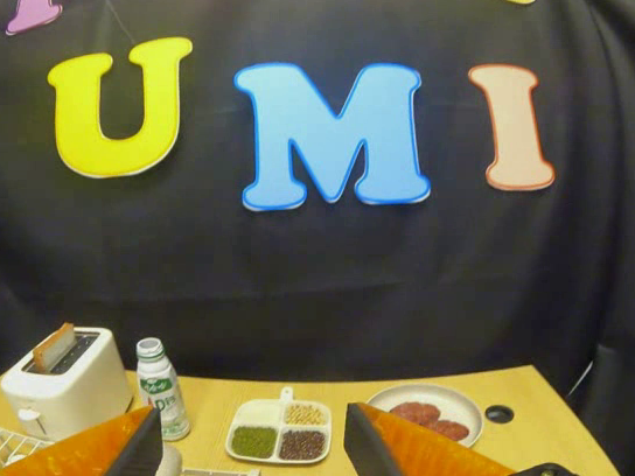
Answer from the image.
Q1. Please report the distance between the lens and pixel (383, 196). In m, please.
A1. Its depth is about 0.670 meters.

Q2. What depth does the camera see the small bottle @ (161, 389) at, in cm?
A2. 44.4 centimeters, roughly.

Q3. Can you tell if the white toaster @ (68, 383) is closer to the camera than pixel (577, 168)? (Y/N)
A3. Y.

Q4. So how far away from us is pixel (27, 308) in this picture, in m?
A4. It's roughly 0.668 meters from the lens.

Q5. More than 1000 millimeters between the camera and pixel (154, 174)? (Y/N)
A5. N.

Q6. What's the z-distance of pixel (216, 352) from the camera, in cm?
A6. Roughly 70.8 centimeters from the viewpoint.

